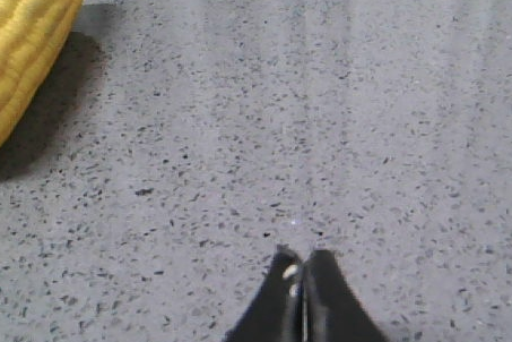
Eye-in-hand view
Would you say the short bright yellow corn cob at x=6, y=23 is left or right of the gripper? left
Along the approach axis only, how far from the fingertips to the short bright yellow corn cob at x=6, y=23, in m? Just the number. 0.124
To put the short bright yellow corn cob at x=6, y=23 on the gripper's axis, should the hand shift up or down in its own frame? up
